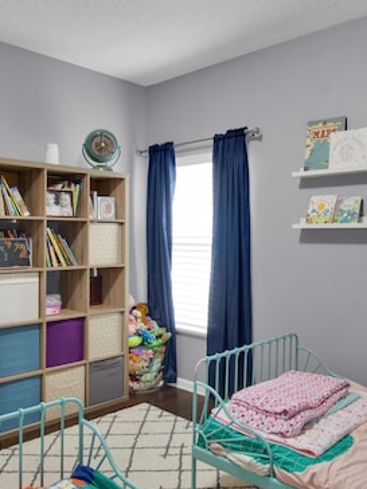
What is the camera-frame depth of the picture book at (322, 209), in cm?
312.5
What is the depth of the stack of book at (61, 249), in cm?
349.6
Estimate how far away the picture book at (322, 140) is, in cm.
316.6
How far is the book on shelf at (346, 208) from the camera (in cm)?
302.1
